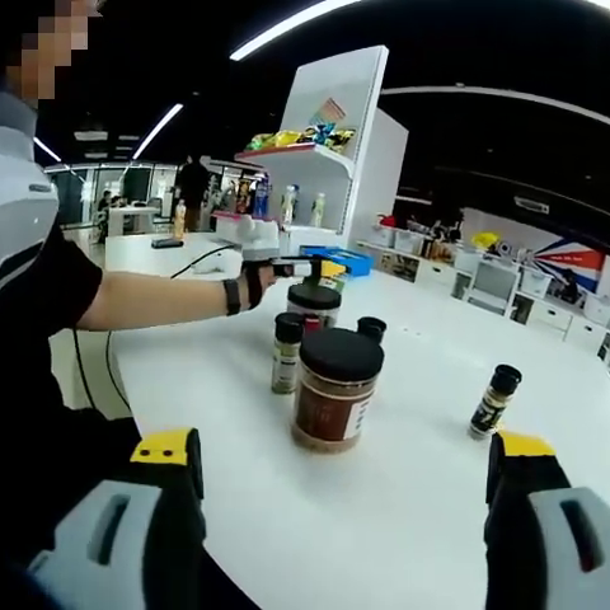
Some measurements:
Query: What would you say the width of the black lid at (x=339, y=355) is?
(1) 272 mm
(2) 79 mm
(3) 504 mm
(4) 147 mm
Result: 2
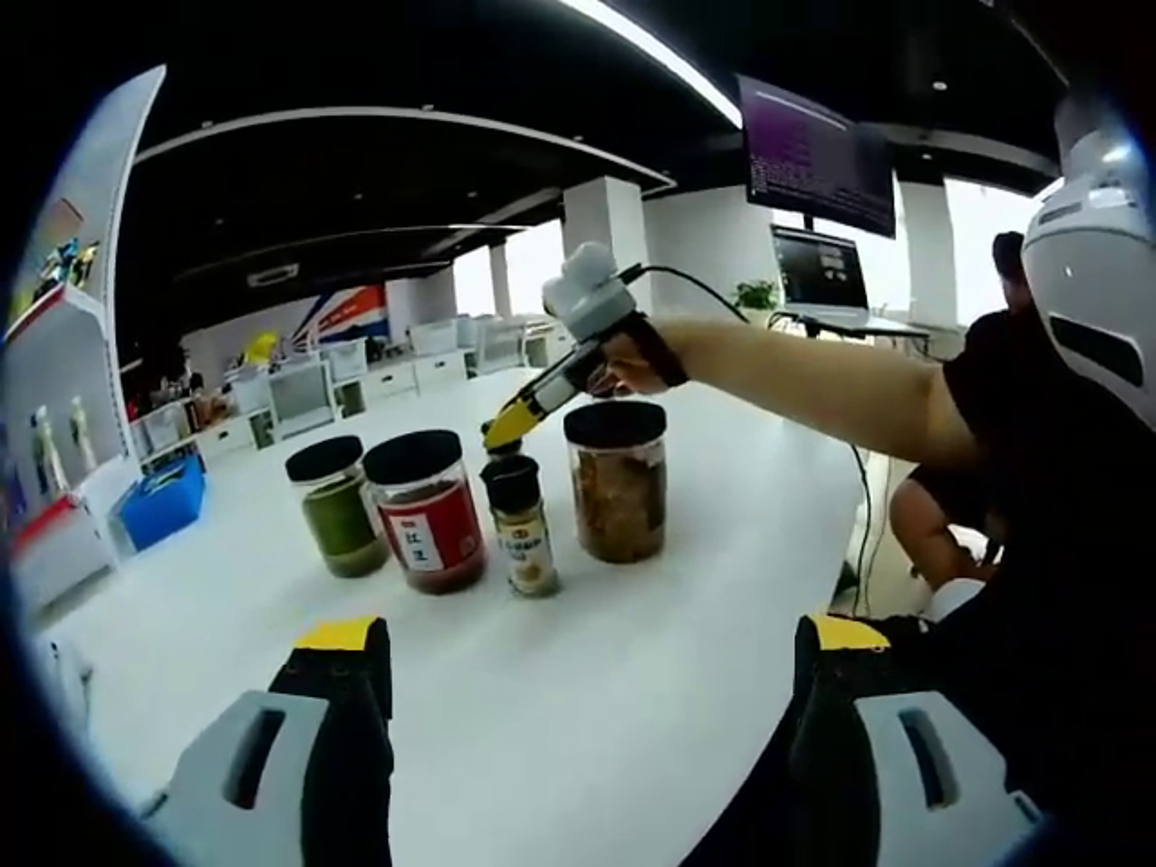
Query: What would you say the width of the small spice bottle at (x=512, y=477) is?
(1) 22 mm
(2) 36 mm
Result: 2
